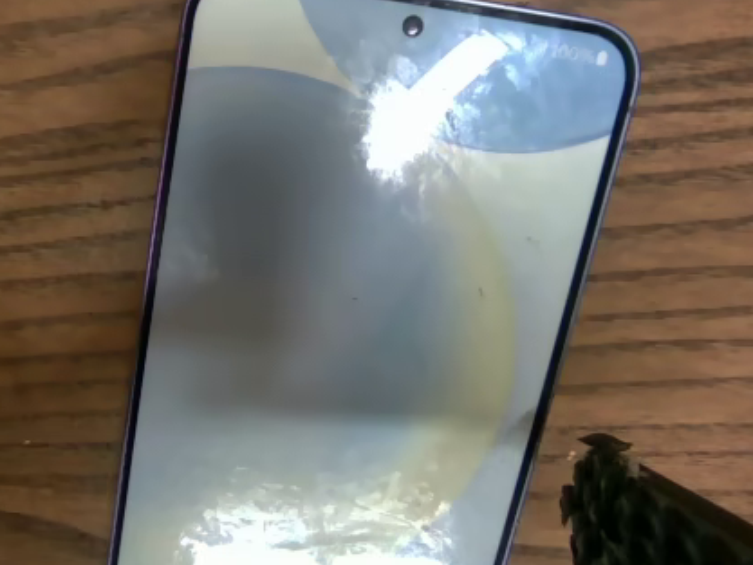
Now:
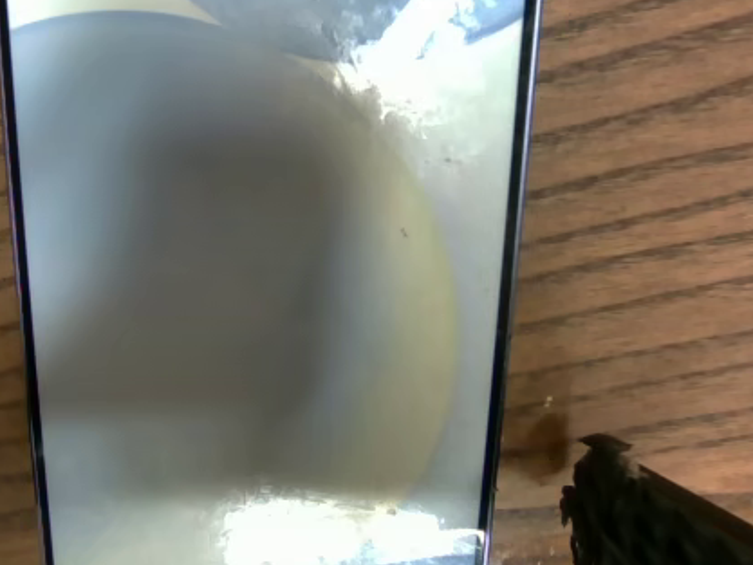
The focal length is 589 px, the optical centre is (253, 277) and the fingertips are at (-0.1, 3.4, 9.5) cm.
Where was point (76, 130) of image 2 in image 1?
[224, 160]
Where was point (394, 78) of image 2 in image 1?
[497, 165]
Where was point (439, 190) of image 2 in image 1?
[517, 262]
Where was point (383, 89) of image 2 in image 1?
[486, 172]
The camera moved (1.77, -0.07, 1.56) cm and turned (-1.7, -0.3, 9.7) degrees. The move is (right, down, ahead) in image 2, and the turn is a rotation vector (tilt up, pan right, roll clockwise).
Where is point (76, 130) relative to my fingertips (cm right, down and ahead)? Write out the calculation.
Same point in image 1: (224, 160)
Lens distortion: small
Without the rotation = (224, 160) rotated by (1.7, 0.3, -9.7) degrees = (206, 148)
Disparity in x = 206 - 76 = 130 px
Pixels from centre = 206 - 253 = -47 px
Depth = (focal length · move right - pixels from centre · move ahead) / disparity = (589 · 1.77 - (-47) · 1.56) / 130 = (1042.53 - (-73.32)) / 130 = 1115.85 / 130 = 8.6 cm
Right of the camera = (x - centre x) · depth / focal length = (76 - 253) · 8.6 / 589 = -2.6 cm
Down from the camera = (y - centre y) · depth / focal length = (130 - 277) · 8.6 / 589 = -2.1 cm
From the fingertips = (right, down, depth) - fingertips = (-2.6, -2.1, 8.6) - (-0.1, 3.4, 9.5) = (-2.5, -5.5, -0.9) cm
Between the fingers? no
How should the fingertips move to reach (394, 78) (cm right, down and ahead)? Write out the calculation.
Same point in image 1: (497, 165)
Lens distortion: small
Without the rotation = (497, 165) rotated by (1.7, 0.3, -9.7) degrees = (478, 106)
Disparity in x = 478 - 394 = 84 px
Pixels from centre = 478 - 253 = 225 px
Depth = (focal length · move right - pixels from centre · move ahead) / disparity = (589 · 1.77 - 225 · 1.56) / 84 = (1042.53 - 351) / 84 = 691.53 / 84 = 8.2 cm
Right of the camera = (x - centre x) · depth / focal length = (394 - 253) · 8.2 / 589 = 2.0 cm
Down from the camera = (y - centre y) · depth / focal length = (78 - 277) · 8.2 / 589 = -2.8 cm
From the fingertips = (right, down, depth) - fingertips = (2.0, -2.8, 8.2) - (-0.1, 3.4, 9.5) = (2.1, -6.2, -1.3) cm
Between the fingers? no
